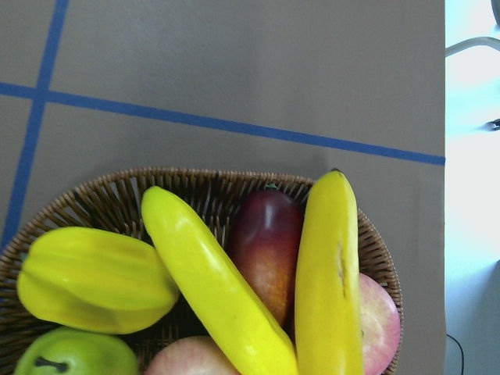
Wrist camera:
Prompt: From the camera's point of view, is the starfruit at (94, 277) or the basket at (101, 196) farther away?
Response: The basket.

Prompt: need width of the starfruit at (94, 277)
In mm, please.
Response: About 57 mm.

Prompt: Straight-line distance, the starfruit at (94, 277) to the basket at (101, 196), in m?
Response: About 0.064 m.

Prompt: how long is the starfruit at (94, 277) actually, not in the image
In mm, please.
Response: About 90 mm.

